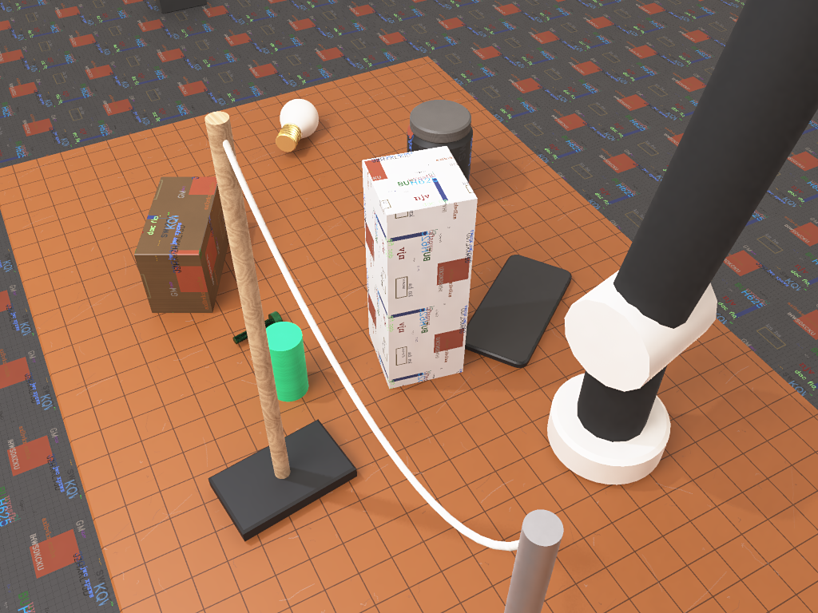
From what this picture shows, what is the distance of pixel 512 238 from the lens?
900 mm

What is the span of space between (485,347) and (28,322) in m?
1.430

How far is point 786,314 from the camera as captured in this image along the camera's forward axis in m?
1.893

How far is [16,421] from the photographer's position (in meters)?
1.665

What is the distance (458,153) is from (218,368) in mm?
335

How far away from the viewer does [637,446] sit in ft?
2.185

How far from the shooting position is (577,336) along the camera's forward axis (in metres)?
0.606

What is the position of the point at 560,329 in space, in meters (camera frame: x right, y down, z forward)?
(0.149, 0.022, 0.805)

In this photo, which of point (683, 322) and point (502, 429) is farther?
point (502, 429)

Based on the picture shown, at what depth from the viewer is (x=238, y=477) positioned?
26.20 inches

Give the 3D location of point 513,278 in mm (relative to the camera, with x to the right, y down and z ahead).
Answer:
(107, -28, 843)

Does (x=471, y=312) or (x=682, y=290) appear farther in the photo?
(x=471, y=312)

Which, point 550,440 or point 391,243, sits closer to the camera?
point 391,243

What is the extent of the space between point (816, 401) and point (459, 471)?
131.1cm

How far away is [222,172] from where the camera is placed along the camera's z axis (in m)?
0.447

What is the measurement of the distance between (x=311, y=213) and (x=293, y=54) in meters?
1.959

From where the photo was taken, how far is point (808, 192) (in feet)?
7.276

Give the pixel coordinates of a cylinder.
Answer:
[287,360]
